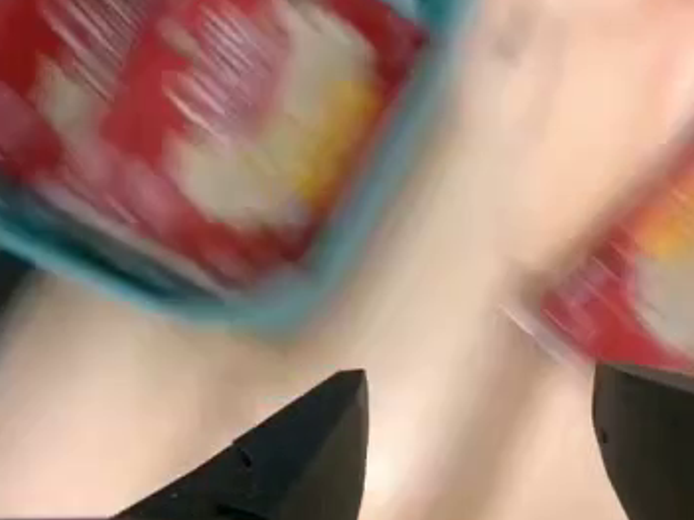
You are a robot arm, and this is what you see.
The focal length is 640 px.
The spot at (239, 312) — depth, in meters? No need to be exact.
0.25 m
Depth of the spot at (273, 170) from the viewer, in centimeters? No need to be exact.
26 cm
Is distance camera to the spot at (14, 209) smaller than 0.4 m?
yes
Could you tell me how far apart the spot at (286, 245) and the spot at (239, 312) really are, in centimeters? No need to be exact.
3 cm
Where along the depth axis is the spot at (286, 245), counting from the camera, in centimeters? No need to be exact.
26 cm
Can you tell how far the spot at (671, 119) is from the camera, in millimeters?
292 mm
